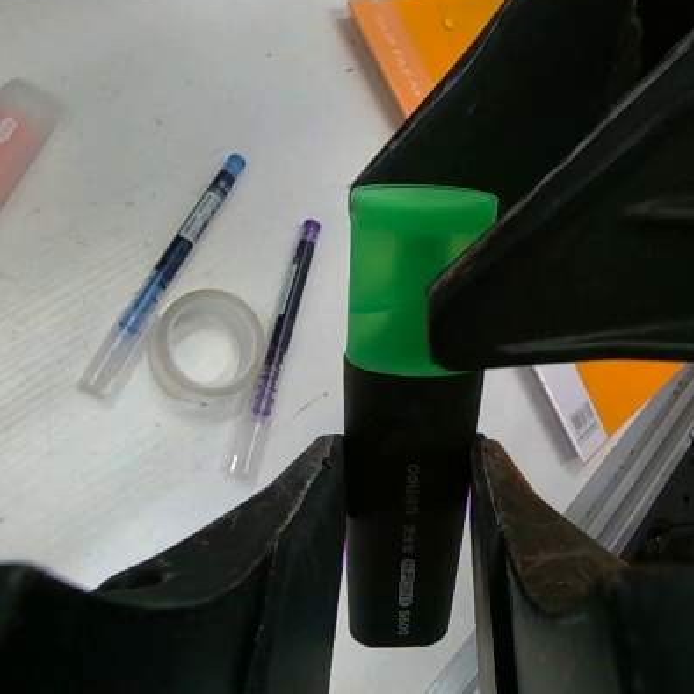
- the tape roll aperture needed: 5 cm
- measured depth of the tape roll: 32 cm
